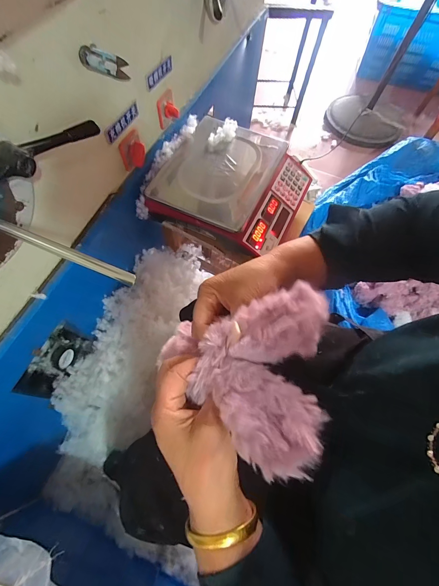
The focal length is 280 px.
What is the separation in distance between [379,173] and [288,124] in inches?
23.73

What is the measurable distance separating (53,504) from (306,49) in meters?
1.96

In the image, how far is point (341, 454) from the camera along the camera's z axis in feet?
0.76

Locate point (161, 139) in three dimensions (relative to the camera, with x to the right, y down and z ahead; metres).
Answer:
(-0.134, -0.352, 0.638)

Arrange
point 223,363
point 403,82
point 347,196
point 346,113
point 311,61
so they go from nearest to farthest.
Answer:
point 223,363
point 347,196
point 311,61
point 346,113
point 403,82

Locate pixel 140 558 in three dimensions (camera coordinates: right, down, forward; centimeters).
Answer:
(-19.3, 64.5, 67.5)

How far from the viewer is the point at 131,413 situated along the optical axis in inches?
24.31

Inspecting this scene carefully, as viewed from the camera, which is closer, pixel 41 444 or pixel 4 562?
pixel 4 562

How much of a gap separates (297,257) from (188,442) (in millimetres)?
208

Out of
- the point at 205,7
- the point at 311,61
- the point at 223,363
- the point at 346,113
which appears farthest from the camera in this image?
the point at 346,113

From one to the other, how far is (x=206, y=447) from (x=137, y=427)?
1.589 ft

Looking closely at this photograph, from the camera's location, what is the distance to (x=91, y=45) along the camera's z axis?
0.39 metres

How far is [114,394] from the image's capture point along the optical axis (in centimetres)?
58.2

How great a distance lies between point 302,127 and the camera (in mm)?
1530

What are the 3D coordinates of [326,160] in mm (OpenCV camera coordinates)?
(559, -694, 1453)

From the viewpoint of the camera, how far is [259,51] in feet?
3.84

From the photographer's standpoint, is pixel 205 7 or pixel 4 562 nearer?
pixel 4 562

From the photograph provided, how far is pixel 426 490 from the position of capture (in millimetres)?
159

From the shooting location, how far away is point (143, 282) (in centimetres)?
71.2

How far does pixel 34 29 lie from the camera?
319 mm

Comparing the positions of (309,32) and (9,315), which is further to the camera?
(309,32)

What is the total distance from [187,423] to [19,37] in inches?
17.62

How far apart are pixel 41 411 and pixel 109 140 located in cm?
63.2
